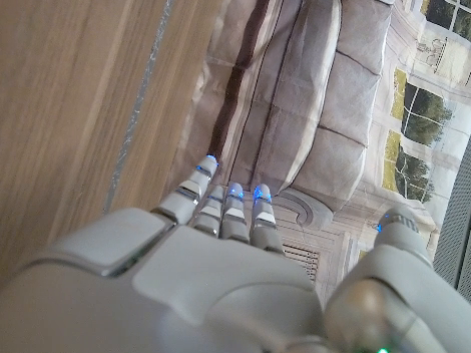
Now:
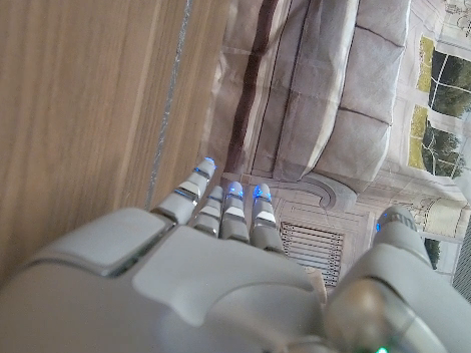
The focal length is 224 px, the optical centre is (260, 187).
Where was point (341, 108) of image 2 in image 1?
[320, 127]
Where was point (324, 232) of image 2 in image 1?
[299, 249]
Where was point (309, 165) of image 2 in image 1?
[287, 180]
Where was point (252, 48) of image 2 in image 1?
[235, 61]
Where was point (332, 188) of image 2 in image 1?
[309, 204]
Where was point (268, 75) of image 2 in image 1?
[250, 88]
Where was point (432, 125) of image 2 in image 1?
[404, 151]
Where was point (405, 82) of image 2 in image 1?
[380, 108]
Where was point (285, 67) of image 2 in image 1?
[267, 81]
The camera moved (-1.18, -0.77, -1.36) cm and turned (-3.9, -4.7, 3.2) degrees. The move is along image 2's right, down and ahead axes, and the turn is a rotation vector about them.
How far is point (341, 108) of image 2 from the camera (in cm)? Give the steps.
Match in image 1: (320, 127)
Lens distortion: small, but non-square pixels can throw off triangulation
Depth ≈ 52.4 cm
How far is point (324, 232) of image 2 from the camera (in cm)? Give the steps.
Match in image 1: (299, 249)
Lens distortion: small, but non-square pixels can throw off triangulation
Depth ≈ 62.4 cm
